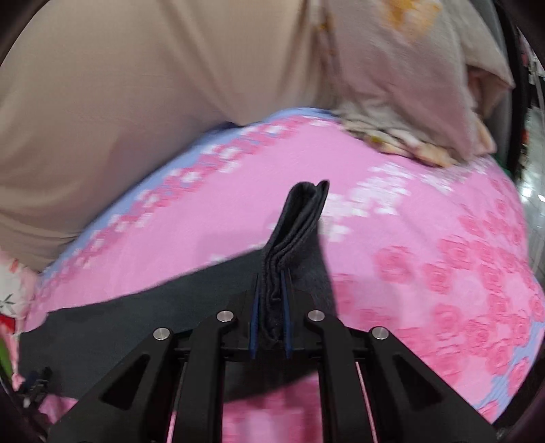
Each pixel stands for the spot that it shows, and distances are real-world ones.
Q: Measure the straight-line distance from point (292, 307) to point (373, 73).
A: about 0.38 m
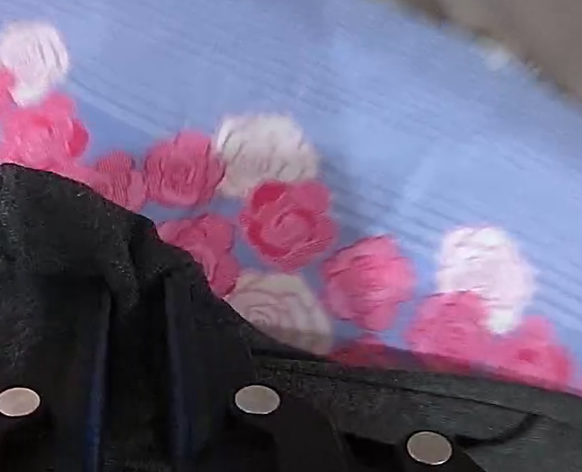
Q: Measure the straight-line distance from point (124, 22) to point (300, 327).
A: about 0.13 m
